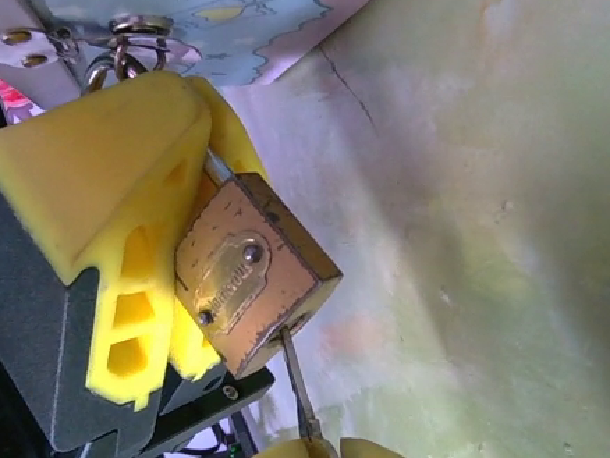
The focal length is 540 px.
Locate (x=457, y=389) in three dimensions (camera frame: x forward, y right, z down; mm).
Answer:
(98, 28, 30)

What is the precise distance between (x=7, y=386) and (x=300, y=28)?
4.06 inches

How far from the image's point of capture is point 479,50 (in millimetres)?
78

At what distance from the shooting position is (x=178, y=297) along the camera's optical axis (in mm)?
106

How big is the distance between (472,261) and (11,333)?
8.3 cm

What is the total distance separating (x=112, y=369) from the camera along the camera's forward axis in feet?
0.34

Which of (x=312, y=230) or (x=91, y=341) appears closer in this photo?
(x=91, y=341)

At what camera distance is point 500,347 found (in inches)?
3.27

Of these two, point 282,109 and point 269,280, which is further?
point 282,109

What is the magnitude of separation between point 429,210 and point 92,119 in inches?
2.44

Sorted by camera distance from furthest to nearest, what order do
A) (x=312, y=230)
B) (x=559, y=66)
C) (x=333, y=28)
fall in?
(x=312, y=230) > (x=333, y=28) > (x=559, y=66)

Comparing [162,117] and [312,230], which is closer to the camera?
[162,117]

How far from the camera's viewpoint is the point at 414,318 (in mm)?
112

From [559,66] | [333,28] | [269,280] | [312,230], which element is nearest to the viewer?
[559,66]

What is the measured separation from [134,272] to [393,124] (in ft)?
0.19

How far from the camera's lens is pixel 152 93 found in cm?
9.8

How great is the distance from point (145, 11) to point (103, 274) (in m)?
0.05

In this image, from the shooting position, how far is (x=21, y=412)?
0.390 feet

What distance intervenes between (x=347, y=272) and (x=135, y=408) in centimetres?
6.5

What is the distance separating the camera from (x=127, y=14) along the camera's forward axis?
97mm

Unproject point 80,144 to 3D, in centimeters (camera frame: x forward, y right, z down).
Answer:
(9.4, -3.8, -1.4)

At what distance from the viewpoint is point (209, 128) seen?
98 millimetres

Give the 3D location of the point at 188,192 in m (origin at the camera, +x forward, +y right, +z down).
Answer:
(0.100, -0.021, -0.007)
